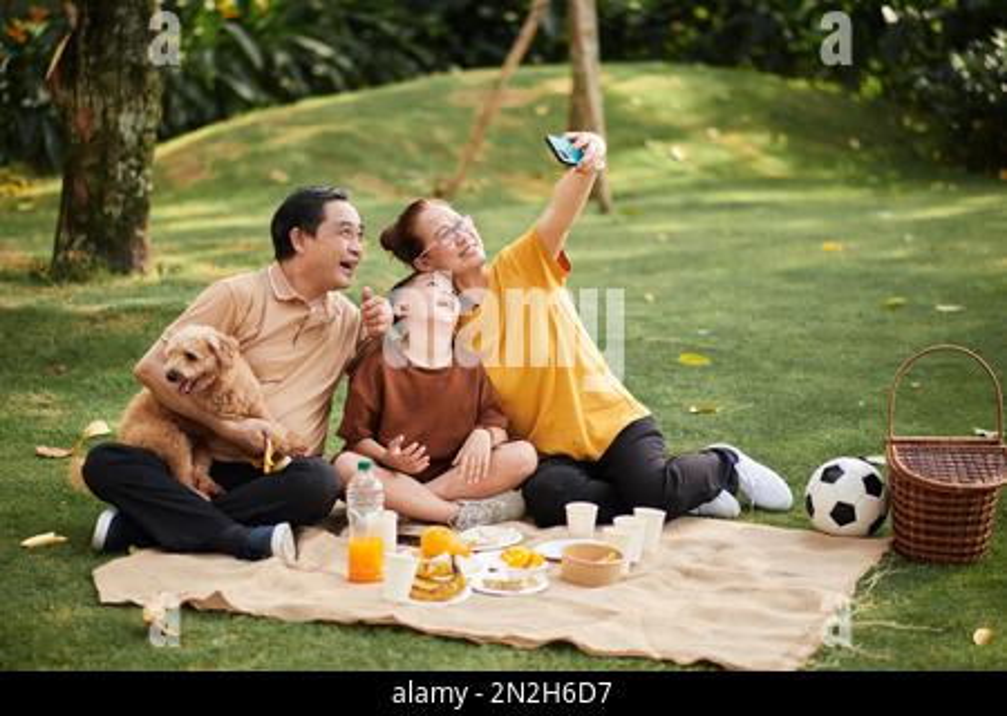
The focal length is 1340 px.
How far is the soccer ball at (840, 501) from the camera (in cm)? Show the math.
Edge pixels: (804, 496), (886, 496)
Physical size: about 26.9 cm
Size in pixels = 886 - 804 = 82 px
Distance from the camera = focal length * physical size / size in pixels = 1340 * 26.9 / 82 = 439.6 cm
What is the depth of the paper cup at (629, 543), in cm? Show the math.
Edge pixels: (629, 515), (629, 564)
Physical size: about 15.4 cm
Size in pixels = 564 - 515 = 49 px
Distance from the camera = focal length * physical size / size in pixels = 1340 * 15.4 / 49 = 421.1 cm
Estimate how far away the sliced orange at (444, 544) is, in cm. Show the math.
Edge pixels: (419, 551), (469, 549)
Physical size: about 14.7 cm
Size in pixels = sqrt((469 - 419)^2 + (551 - 549)^2) = 50 px
Distance from the camera = focal length * physical size / size in pixels = 1340 * 14.7 / 50 = 394.0 cm
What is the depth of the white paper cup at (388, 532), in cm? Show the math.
Edge pixels: (389, 509), (387, 554)
Physical size: about 13.8 cm
Size in pixels = sqrt((389 - 387)^2 + (554 - 509)^2) = 45 px
Distance from the camera = focal length * physical size / size in pixels = 1340 * 13.8 / 45 = 410.9 cm
